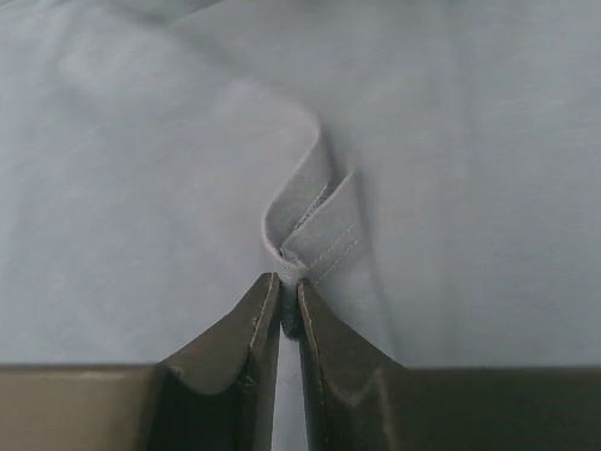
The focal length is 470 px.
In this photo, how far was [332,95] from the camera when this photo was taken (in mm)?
191

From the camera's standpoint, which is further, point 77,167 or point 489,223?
point 77,167

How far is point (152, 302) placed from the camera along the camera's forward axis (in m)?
0.197

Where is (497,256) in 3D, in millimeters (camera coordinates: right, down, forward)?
(71, 11, 171)

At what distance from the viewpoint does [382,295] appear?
177 mm

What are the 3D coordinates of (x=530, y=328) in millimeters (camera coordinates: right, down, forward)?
(80, 36, 165)

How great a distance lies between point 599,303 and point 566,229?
0.090ft

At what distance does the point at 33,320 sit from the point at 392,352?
15.8cm

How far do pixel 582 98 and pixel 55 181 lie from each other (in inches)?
8.67

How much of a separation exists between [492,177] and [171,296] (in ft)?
0.442

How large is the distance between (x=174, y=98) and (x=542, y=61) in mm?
148

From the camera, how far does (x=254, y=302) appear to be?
11.5 centimetres

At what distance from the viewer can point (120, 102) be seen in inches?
8.32

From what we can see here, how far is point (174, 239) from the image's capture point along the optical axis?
0.649 ft

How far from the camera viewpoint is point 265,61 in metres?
0.198

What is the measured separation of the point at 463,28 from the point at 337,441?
17.5 centimetres

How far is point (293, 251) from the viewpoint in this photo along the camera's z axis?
0.170 metres

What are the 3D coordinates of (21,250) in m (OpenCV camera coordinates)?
(-0.129, 0.012, 0.214)

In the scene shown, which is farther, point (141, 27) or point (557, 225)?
point (141, 27)

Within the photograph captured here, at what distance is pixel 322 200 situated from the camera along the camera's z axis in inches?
7.15

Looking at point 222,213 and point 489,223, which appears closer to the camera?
point 489,223
